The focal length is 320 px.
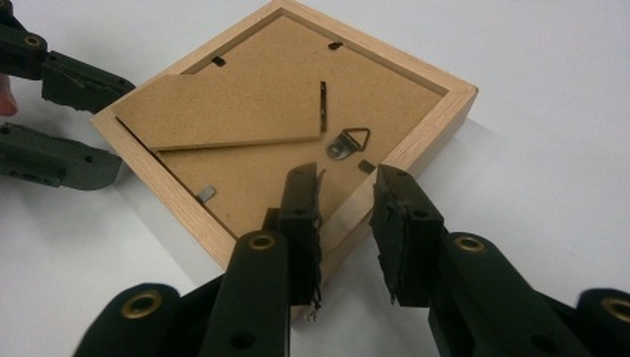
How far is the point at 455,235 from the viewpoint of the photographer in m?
0.070

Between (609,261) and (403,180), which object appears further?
(609,261)

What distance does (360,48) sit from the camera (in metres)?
0.152

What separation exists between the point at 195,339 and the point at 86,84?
141 mm

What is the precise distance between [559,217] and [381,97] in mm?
89

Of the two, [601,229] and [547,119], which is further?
[547,119]

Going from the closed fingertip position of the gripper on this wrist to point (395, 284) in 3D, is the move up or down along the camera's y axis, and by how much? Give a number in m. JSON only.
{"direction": "down", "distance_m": 0.018}

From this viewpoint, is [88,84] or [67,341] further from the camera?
[88,84]

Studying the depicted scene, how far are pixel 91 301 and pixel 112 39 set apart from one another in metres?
0.182

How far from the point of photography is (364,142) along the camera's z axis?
12.6cm

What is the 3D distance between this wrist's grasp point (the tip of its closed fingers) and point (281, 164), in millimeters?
27

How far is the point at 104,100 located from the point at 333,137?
11.2 cm

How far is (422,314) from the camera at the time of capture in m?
0.118

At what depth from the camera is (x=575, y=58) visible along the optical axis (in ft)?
0.589

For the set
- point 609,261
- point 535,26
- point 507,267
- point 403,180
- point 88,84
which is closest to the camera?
point 507,267

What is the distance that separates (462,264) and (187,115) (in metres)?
0.116

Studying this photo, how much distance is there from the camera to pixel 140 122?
0.132 meters

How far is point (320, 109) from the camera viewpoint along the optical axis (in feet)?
0.437

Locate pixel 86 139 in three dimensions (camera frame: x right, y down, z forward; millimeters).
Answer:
(-125, -21, 176)

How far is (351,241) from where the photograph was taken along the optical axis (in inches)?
3.89

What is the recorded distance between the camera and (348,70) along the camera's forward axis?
0.149 meters

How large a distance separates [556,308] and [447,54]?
167 mm

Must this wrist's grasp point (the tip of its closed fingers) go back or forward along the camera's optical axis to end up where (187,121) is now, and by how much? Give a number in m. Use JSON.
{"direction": "forward", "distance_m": 0.019}

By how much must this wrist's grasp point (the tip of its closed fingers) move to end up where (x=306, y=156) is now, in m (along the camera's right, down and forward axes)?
(-0.012, -0.015, 0.013)

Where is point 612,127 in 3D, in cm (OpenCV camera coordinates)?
(14.3, -2.4, 15.4)

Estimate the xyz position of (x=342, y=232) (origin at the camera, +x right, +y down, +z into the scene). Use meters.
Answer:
(0.008, 0.016, 0.092)

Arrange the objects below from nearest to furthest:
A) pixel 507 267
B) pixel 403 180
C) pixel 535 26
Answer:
pixel 507 267 → pixel 403 180 → pixel 535 26
